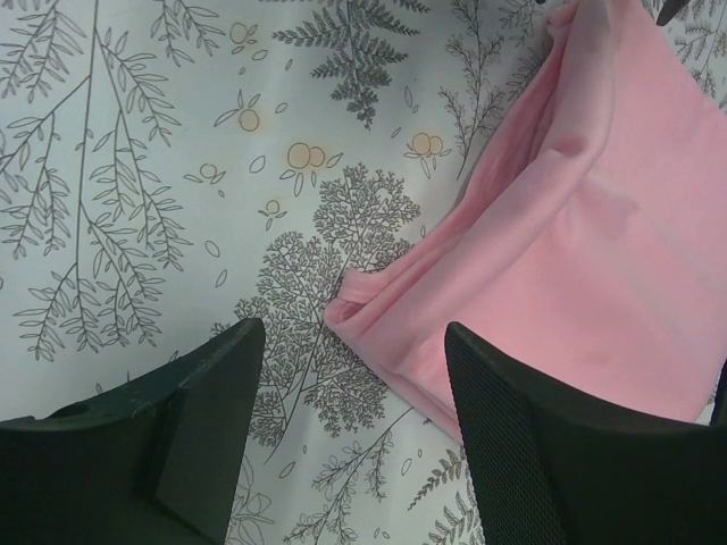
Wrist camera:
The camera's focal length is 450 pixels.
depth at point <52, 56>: 15 centimeters
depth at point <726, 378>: 31 centimeters
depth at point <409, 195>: 21 centimeters
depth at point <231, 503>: 12 centimeters
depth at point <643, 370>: 21 centimeters
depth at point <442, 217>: 21 centimeters
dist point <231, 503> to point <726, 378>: 35 centimeters
